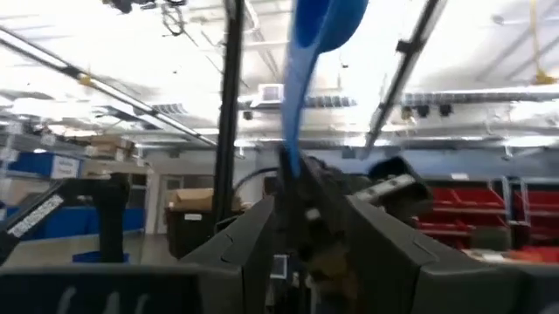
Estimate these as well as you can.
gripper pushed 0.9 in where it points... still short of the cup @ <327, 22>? yes
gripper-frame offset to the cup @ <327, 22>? 0.4 in to the right, 2.7 in up, 1.5 in forward
